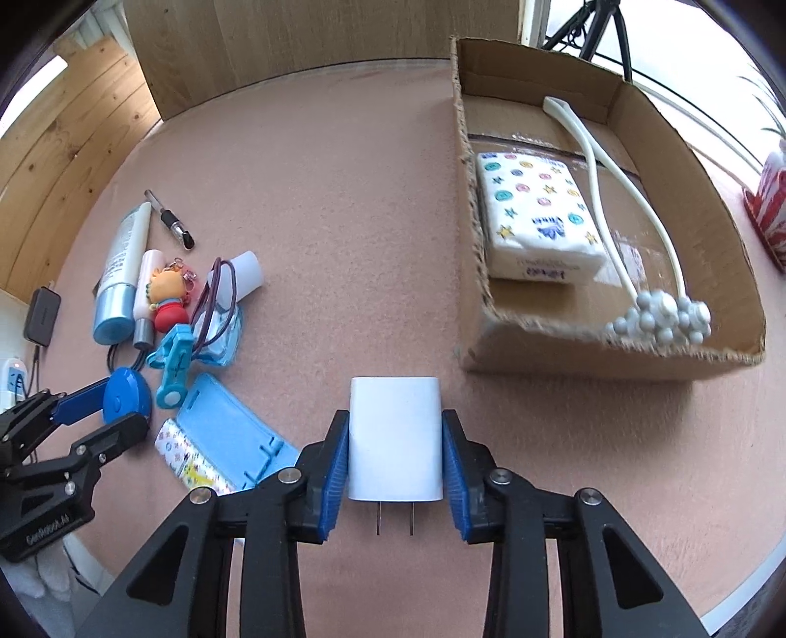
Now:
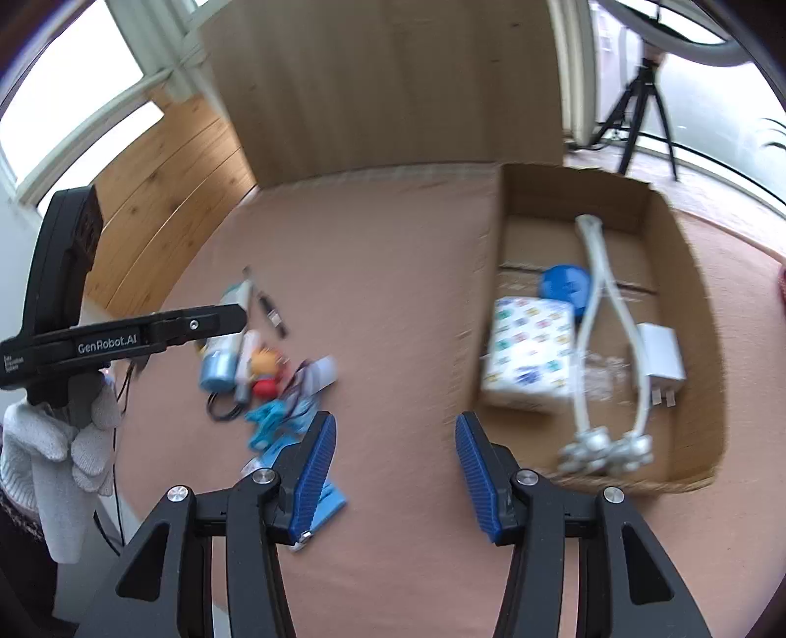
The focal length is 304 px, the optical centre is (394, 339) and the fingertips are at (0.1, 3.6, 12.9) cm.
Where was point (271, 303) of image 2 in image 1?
[174, 217]
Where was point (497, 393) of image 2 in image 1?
[516, 251]
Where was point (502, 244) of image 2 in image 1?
[466, 115]
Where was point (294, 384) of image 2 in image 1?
[206, 299]
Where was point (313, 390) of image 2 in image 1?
[230, 301]
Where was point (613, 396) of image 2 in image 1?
[639, 270]
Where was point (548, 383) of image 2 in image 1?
[578, 237]
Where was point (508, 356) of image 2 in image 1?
[516, 207]
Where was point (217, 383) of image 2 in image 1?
[114, 328]
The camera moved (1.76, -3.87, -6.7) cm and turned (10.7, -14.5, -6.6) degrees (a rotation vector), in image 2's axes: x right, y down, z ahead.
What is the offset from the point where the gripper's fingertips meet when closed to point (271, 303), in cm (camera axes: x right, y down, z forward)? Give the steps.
In image 1: (174, 217)
Lens distortion: too large to triangulate
Depth by eye ≈ 30.9 cm
Right of the camera ≈ -13.3 cm
Down from the camera ≈ -3.9 cm
From the fingertips = (right, down, depth) - fingertips = (-13.3, -3.9, 30.9) - (0.1, 3.6, 12.9) = (-13.4, -7.5, 18.0) cm
Would closing now pinch that exact spot? no
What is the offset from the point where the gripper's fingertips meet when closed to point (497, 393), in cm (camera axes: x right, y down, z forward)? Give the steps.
In image 1: (516, 251)
Lens distortion: small
With the camera's turn undone = (516, 251) rotated by (-10.7, 14.5, 6.6) degrees = (619, 322)
Shift in x = 619 - 497 = 122 px
Pixels from centre = 619 - 394 = 225 px
Depth = (focal length * move right - pixels from centre * move ahead) / shift = (304 * 1.76 - 225 * (-6.7)) / 122 = (535.04 - (-1507.5)) / 122 = 2042.54 / 122 = 16.7 cm
Right of the camera ≈ 6.0 cm
Down from the camera ≈ 3.1 cm
From the fingertips = (right, down, depth) - fingertips = (6.0, 3.1, 16.7) - (0.1, 3.6, 12.9) = (5.9, -0.5, 3.8) cm
Would closing now pinch that exact spot? no
